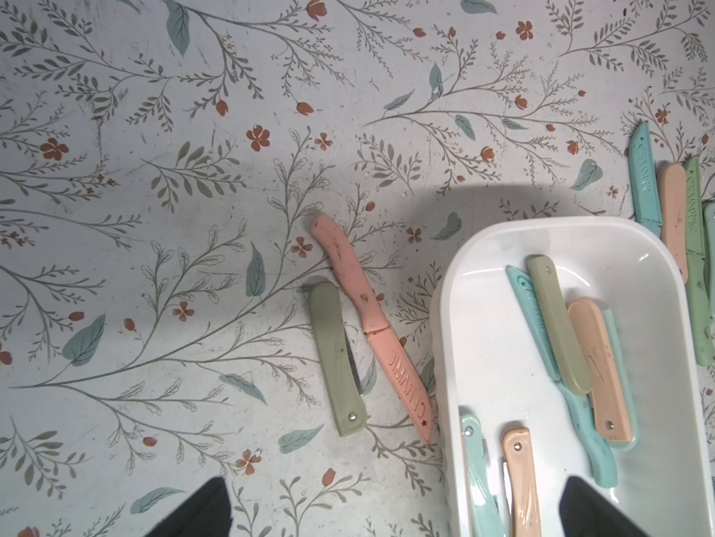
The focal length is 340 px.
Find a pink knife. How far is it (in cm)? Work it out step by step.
Position in the image: (328, 233)
Edge pixels: (317, 214), (433, 430)
Apparent span = √((433 − 317)² + (430 − 214)²) = 245 px
Physical span ≈ 16.6 cm
Distance = focal length × physical span / apparent span = 340 × 16.6 / 245 = 23.0 cm
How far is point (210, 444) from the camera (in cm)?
22.4
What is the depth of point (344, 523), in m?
0.234
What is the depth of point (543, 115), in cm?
28.5
